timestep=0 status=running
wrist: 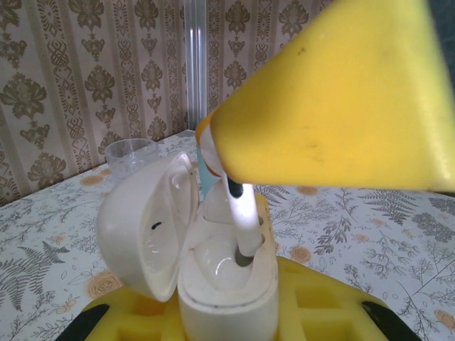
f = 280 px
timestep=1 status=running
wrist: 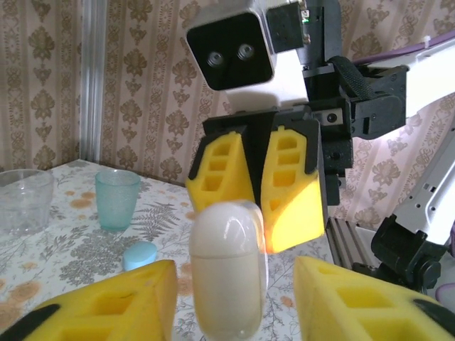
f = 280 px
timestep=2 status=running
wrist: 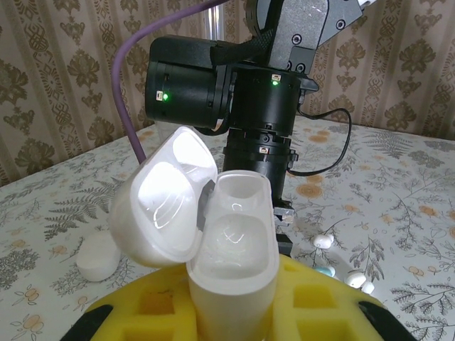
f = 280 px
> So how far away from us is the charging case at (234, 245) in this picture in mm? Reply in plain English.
I'd say 69 mm.
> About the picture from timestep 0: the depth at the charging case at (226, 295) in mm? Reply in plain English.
That's 50 mm.
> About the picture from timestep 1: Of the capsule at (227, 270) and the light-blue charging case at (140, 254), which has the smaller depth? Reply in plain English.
The capsule is nearer.
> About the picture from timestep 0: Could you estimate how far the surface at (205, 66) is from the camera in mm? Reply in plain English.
The surface at (205, 66) sits about 759 mm away.
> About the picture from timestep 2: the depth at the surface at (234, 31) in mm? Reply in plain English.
815 mm from the camera.
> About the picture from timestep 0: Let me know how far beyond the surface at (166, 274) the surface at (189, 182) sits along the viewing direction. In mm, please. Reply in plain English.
The surface at (189, 182) sits 26 mm further back.
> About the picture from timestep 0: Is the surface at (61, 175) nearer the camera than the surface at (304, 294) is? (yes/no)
No.
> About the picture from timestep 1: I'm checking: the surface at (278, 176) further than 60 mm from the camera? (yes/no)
Yes.
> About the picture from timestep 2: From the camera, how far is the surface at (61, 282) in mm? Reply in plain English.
Around 292 mm.
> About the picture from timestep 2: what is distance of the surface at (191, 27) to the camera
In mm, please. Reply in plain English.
That's 775 mm.
